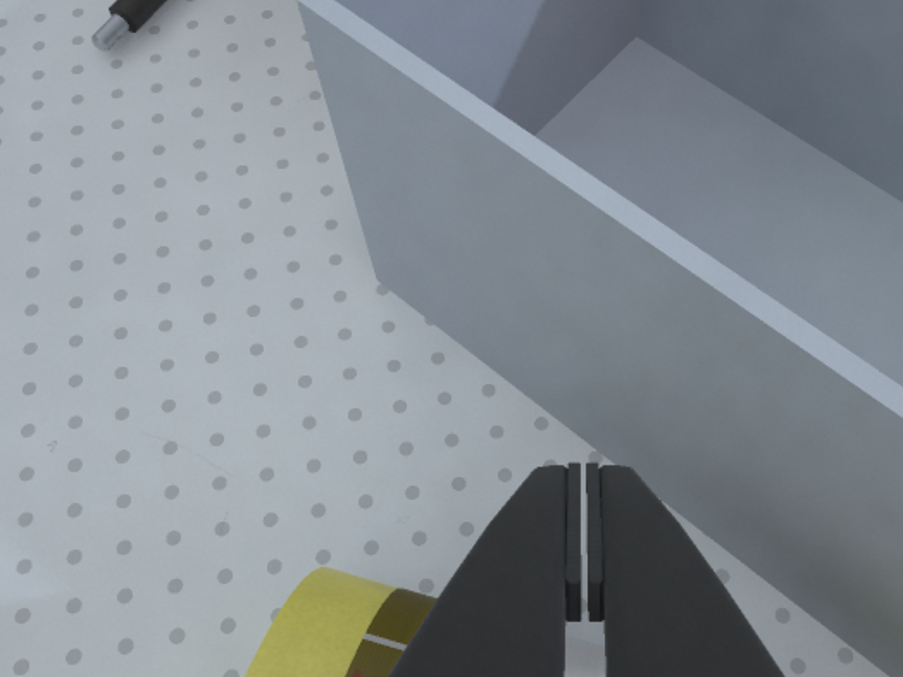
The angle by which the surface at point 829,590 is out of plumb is 0°.
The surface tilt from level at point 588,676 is 47°.
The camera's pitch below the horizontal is 64°.
